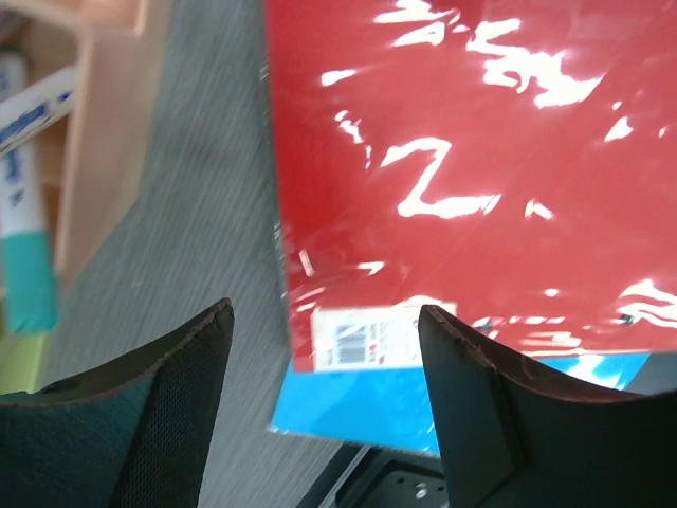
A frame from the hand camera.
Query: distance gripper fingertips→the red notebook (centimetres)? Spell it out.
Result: Ten centimetres
